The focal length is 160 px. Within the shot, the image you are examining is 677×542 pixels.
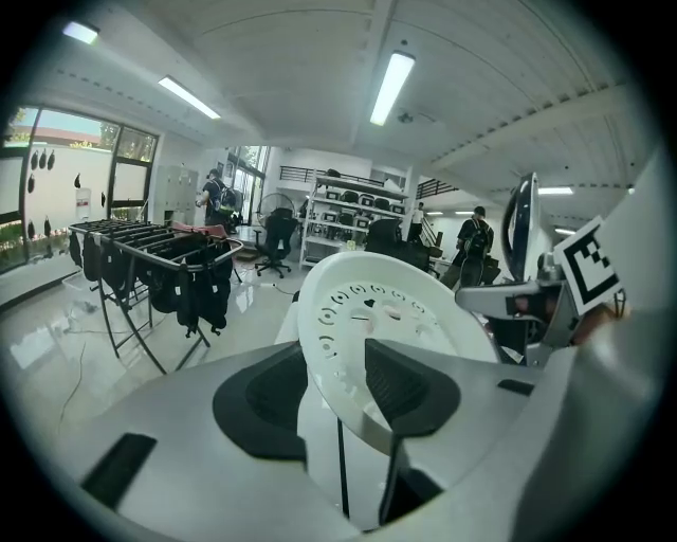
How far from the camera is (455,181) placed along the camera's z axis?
10.246 feet

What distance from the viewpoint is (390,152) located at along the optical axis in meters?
2.96

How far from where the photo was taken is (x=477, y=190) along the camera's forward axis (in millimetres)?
3164

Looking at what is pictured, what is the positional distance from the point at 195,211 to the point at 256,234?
2087mm

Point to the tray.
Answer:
(382,312)

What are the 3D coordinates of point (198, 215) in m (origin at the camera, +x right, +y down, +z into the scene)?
(-3.202, -1.154, 2.948)

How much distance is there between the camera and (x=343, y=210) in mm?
3155

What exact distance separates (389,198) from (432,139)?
1.44 m

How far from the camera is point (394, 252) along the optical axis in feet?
3.09

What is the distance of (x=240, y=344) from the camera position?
1.15 metres

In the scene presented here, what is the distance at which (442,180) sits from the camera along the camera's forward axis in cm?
312.9

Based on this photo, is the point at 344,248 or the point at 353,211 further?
the point at 353,211

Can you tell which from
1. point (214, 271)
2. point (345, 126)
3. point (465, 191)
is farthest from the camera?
point (465, 191)

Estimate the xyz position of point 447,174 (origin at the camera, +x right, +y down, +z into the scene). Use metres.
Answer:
(2.702, -2.191, 3.070)

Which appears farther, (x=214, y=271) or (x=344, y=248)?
(x=344, y=248)

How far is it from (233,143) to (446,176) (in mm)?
5102

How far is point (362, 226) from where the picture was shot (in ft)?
10.16

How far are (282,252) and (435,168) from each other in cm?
370.3
